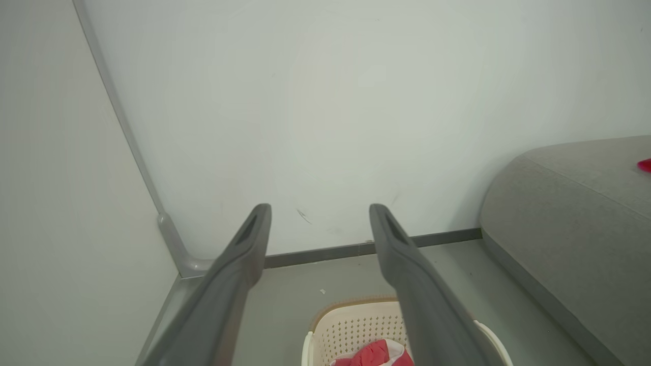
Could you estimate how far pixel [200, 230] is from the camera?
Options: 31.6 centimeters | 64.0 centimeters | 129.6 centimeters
64.0 centimeters
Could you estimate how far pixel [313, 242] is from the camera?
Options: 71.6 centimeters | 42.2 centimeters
71.6 centimeters
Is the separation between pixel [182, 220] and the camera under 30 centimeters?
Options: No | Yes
No
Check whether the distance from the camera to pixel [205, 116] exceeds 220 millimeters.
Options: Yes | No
Yes
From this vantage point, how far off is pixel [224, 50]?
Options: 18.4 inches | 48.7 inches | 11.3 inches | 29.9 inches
18.4 inches
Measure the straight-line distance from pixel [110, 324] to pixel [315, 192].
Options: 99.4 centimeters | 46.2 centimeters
46.2 centimeters
